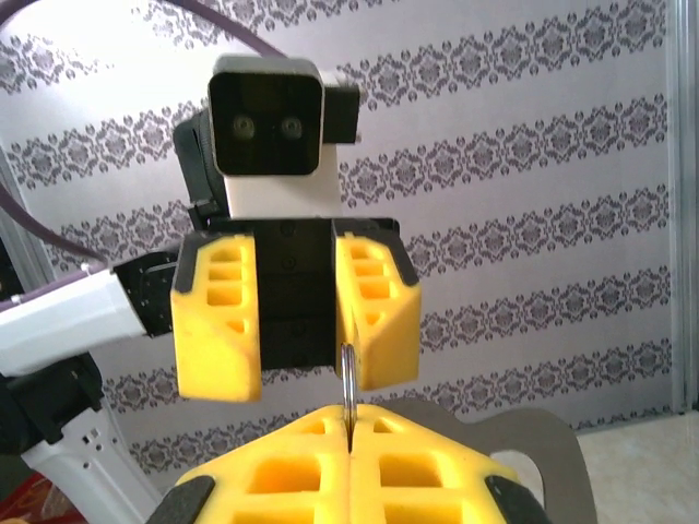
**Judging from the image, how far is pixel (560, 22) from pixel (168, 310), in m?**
0.647 m

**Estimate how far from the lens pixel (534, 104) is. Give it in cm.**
63.2 cm

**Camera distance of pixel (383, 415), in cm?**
8.4 cm

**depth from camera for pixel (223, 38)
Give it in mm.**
603 mm

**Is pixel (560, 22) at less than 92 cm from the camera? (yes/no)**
yes

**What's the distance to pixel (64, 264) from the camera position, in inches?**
27.1 in

